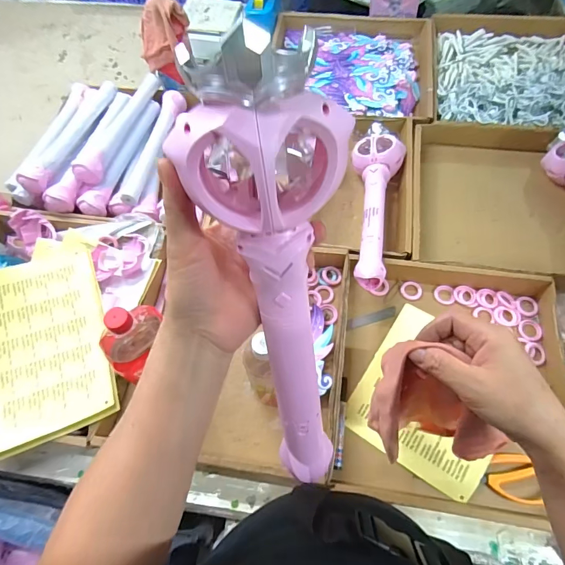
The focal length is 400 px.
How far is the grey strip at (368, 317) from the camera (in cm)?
70.0
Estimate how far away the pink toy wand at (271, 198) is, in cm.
29.2
